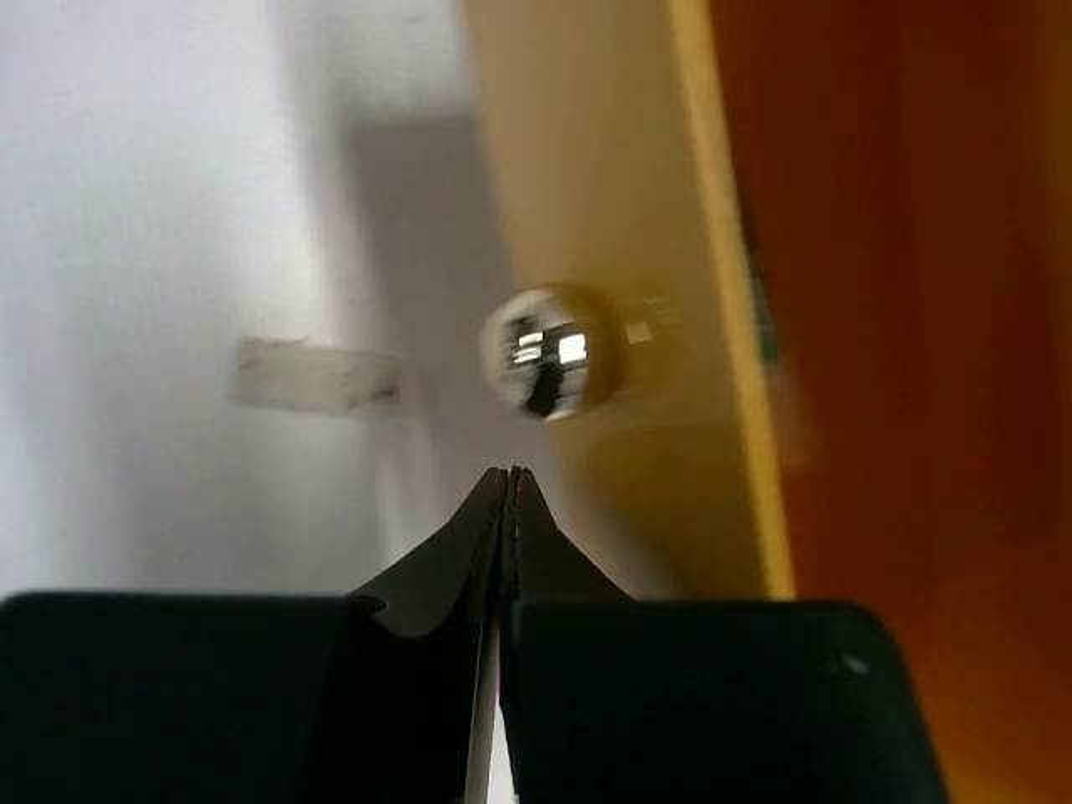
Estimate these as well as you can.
The width across the small whitish eraser block at 288,376 works out to 22 mm.
Physically, the small whitish eraser block at 288,376 is about 55 mm in length.
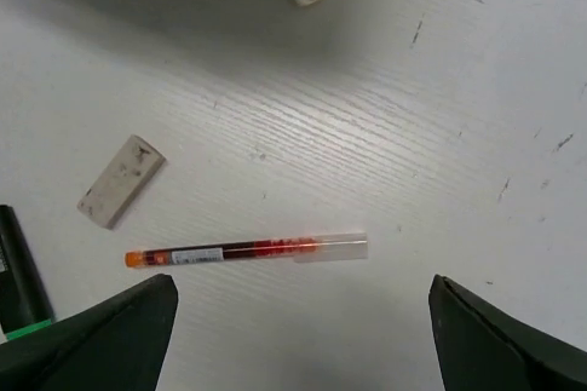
The width across the whitish eraser at 137,160 works out to 23 mm.
Physically, the whitish eraser at 137,160 is about 55 mm in length.
